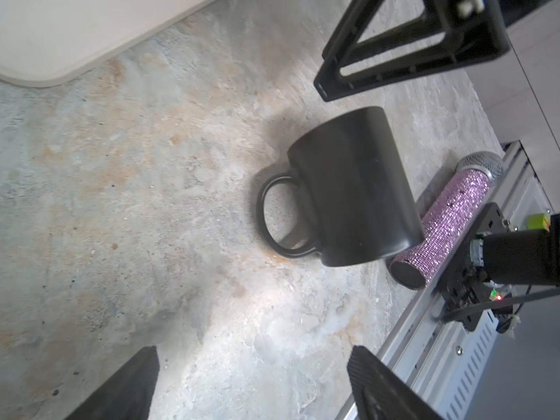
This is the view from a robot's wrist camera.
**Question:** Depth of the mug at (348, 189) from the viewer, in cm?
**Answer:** 18.2 cm.

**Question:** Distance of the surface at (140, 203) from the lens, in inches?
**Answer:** 6.1 in.

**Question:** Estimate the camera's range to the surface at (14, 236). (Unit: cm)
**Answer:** 11.7 cm.

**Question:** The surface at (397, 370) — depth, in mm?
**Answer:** 246 mm.

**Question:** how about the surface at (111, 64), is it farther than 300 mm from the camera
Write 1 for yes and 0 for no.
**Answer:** 0

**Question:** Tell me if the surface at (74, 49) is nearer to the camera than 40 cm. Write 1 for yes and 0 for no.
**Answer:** 1

